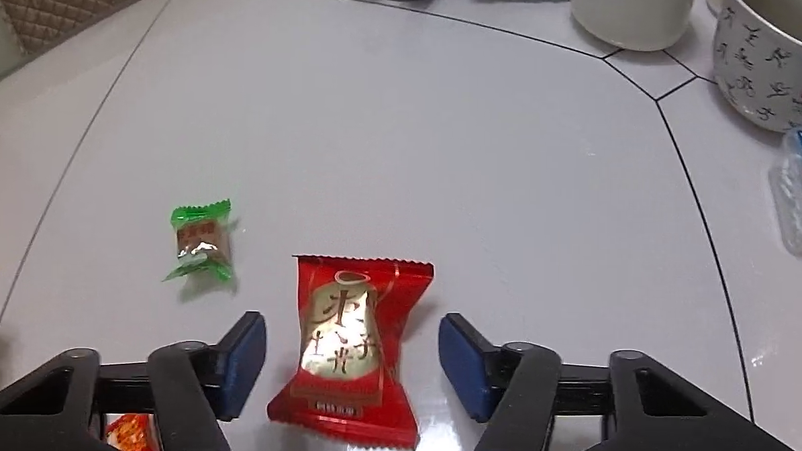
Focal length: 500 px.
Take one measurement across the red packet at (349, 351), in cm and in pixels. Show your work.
True span ≈ 6.4 cm
Edge pixels: (341, 438), (358, 259)
Apparent span = √((358 − 341)² + (438 − 259)²) = 180 px
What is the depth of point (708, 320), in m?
0.164
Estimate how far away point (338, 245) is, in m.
0.223
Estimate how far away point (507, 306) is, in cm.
19.0
